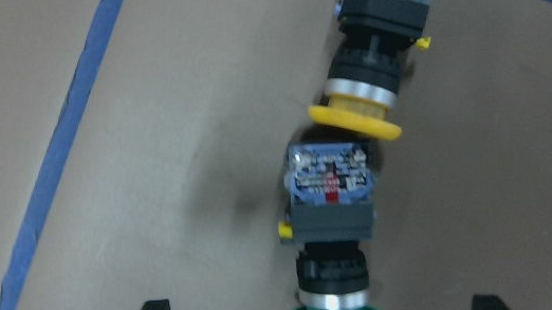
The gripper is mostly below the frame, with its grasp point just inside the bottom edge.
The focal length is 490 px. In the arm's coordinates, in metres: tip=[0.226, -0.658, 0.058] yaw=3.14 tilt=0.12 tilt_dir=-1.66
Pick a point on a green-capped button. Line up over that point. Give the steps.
Green-capped button: pixel (331, 285)
Where the gripper would land: (310, 279)
Error right in the image ≈ 0.008 m
Error up in the image ≈ -0.002 m
Image right, in the arm's axes = (cos(yaw), sin(yaw)) = (cos(3.14), sin(3.14)) = (-1.000, 0.002)
Image up, in the arm's axes = (-sin(yaw), cos(yaw)) = (-0.002, -1.000)
Move = error right × image right + error up × image up = 0.008 × (-1.000, 0.002) + (-0.002) × (-0.002, -1.000) = (-0.008, 0.002) m
New position = tip + move = (0.226, -0.658) + (-0.008, 0.002) = (0.218, -0.656) m
Distance to move = √((-0.008)² + 0.002²) = 0.008 m
Already lined up (within 0.02 m)? 0.008 < 0.02, so yes
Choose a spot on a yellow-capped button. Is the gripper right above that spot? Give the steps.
Yellow-capped button: pixel (371, 57)
Where the gripper would land: (310, 279)
Error right in the image ≈ 0.025 m
Error up in the image ≈ 0.086 m
Image right, in the arm's axes = (cos(yaw), sin(yaw)) = (cos(3.14), sin(3.14)) = (-1.000, 0.002)
Image up, in the arm's axes = (-sin(yaw), cos(yaw)) = (-0.002, -1.000)
Move = error right × image right + error up × image up = 0.025 × (-1.000, 0.002) + 0.086 × (-0.002, -1.000) = (-0.025, -0.086) m
New position = tip + move = (0.226, -0.658) + (-0.025, -0.086) = (0.201, -0.744) m
Distance to move = √((-0.025)² + (-0.086)²) = 0.090 m
Lined up (within 0.02 m)? 0.090 ≥ 0.02, so no
